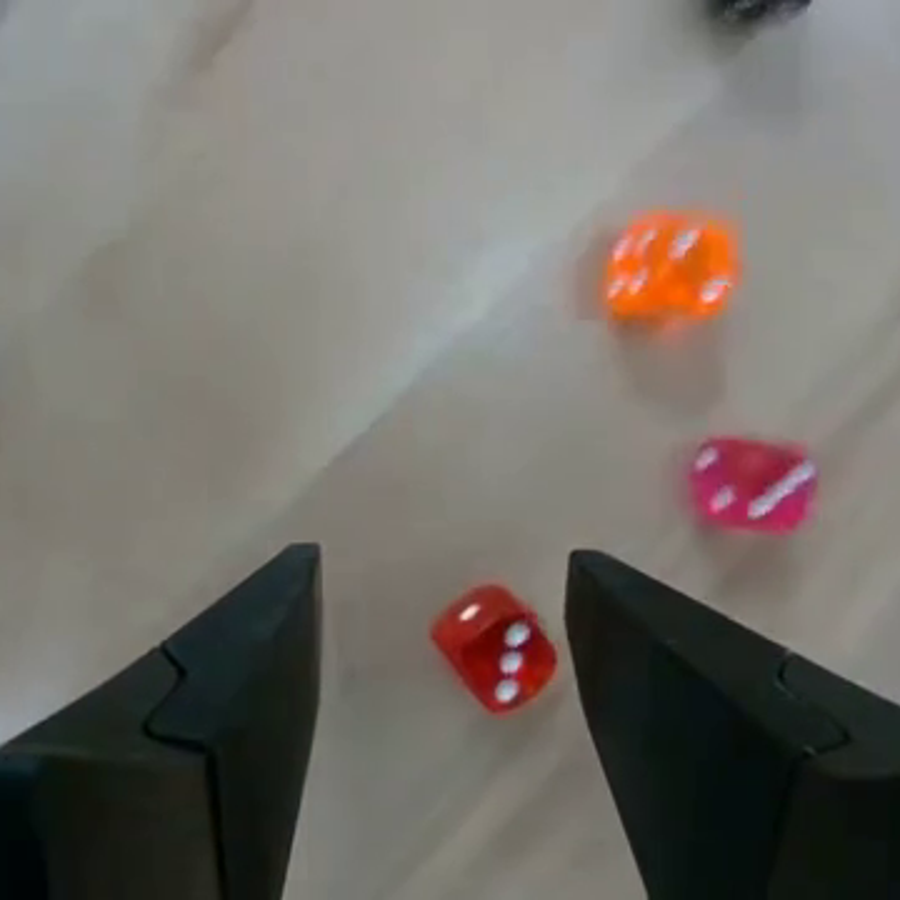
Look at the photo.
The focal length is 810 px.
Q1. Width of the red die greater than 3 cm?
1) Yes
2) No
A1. 2) No

